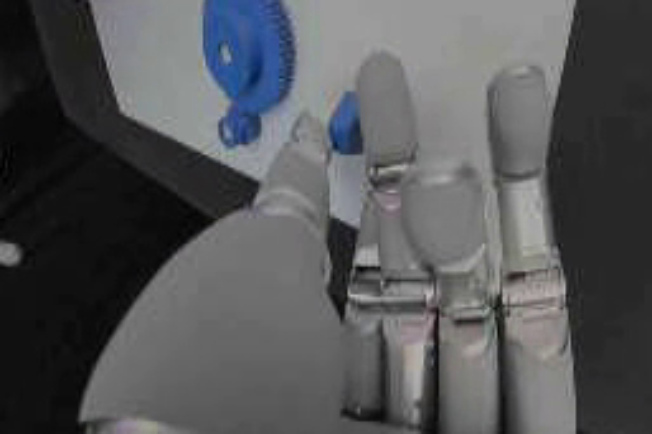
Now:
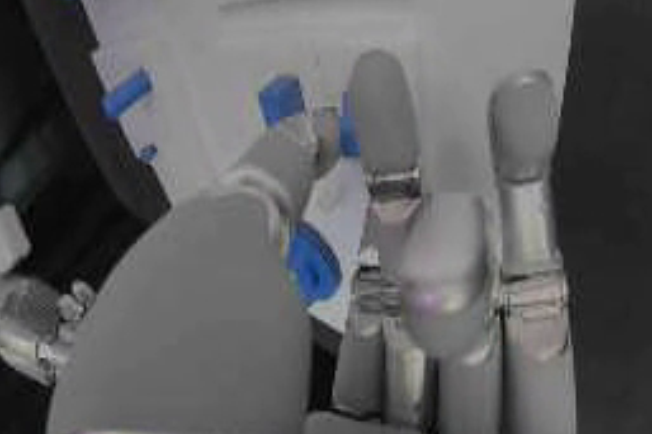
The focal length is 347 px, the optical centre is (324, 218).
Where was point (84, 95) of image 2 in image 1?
out of view
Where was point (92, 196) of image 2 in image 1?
[48, 138]
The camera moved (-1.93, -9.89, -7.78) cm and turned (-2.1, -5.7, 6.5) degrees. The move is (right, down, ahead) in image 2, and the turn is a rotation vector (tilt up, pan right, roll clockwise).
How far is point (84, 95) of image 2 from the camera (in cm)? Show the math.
In image 1: out of view, so can't triangulate
Depth by eye ≈ 42.8 cm
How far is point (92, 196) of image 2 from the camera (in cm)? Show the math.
In image 1: (48, 138)
Lens distortion: too large to triangulate
Depth by eye ≈ 124.9 cm
